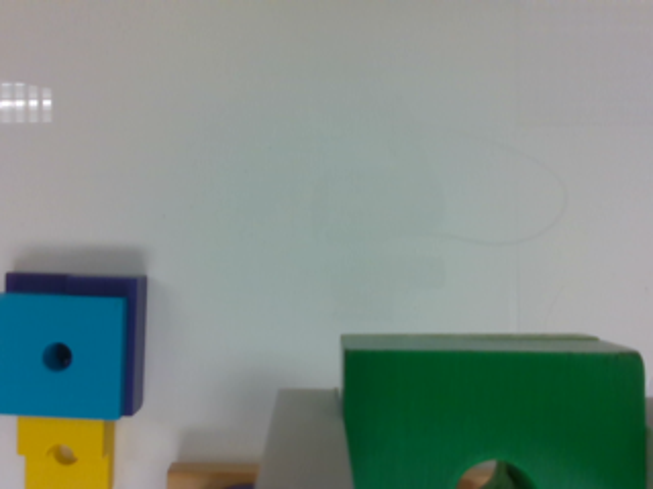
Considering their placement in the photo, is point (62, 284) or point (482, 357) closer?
point (482, 357)

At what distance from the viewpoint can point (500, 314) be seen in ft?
1.209

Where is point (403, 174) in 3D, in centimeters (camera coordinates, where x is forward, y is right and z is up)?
(36.7, 4.4, 4.1)

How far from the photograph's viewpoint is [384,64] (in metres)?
0.366

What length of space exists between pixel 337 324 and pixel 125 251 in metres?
0.132

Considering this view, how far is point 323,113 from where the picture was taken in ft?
1.202

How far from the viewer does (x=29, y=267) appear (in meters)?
0.369

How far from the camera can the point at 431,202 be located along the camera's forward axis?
36.7 cm

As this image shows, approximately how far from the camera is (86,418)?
346 millimetres

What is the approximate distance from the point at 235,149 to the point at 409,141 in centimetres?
10.2

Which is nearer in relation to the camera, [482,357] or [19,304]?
[482,357]

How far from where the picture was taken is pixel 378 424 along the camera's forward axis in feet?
0.347

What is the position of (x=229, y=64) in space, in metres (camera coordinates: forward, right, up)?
(0.366, -0.057, 0.105)

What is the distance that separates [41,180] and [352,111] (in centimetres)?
18.6

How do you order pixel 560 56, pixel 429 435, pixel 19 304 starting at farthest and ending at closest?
pixel 560 56 → pixel 19 304 → pixel 429 435

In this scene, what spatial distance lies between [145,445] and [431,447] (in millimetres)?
305

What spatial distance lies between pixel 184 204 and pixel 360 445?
0.283m

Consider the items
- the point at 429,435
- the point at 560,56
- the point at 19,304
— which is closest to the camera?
the point at 429,435

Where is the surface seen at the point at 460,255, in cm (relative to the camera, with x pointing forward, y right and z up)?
(36.8, 7.8, -0.7)

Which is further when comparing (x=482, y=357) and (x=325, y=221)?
(x=325, y=221)

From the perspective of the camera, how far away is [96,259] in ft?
1.211

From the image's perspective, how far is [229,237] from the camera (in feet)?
1.208

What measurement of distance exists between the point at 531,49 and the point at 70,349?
31.1cm
